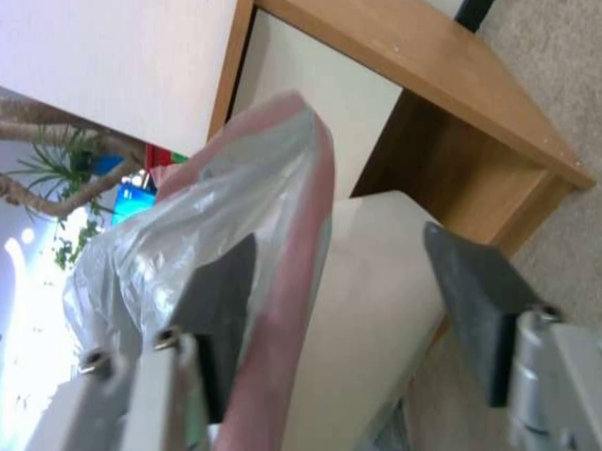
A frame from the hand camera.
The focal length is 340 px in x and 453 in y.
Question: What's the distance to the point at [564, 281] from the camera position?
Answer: 42.5 cm

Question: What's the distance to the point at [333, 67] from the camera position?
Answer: 33.5 cm

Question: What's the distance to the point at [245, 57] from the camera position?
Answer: 32.0 cm

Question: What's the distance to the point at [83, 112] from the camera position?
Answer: 71.6 cm

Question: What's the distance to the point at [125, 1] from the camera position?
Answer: 61.0 cm

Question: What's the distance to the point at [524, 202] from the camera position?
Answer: 43.0 cm

